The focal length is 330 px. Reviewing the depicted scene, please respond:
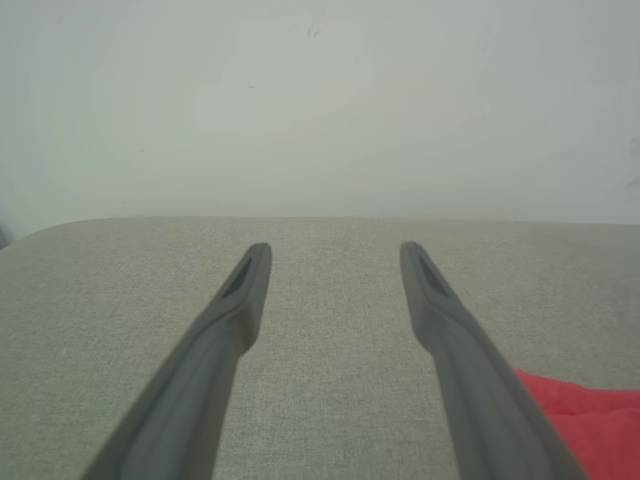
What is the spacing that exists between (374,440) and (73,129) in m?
0.722

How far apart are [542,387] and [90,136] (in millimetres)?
773

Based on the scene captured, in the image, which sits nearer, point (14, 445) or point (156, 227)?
point (14, 445)

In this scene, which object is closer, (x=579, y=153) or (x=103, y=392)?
(x=103, y=392)

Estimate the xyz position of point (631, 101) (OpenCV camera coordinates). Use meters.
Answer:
(0.630, -0.282, 0.579)

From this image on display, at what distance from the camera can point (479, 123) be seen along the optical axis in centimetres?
60.5

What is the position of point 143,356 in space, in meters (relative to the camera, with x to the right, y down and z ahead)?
(-0.134, 0.089, 0.261)

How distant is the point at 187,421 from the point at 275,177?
626mm

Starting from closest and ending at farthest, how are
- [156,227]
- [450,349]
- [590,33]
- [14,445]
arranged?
[450,349]
[14,445]
[156,227]
[590,33]

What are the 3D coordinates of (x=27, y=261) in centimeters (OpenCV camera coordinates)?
(-33.0, 2.4, 38.6)

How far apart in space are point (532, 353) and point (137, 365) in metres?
0.311

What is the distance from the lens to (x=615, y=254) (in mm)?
396

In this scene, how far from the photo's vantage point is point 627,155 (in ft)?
2.086

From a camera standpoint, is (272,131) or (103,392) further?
(272,131)

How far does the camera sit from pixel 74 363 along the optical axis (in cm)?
25.6

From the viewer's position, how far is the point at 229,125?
0.613 m

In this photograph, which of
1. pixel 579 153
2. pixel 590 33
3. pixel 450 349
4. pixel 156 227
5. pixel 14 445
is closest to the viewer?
pixel 450 349

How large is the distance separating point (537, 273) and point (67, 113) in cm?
79.5

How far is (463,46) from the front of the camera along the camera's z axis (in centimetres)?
53.8

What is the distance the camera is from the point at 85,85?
0.580 m

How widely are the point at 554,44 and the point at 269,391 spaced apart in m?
0.716

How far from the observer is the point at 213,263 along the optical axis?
37.0cm

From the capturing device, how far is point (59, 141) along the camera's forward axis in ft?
2.074
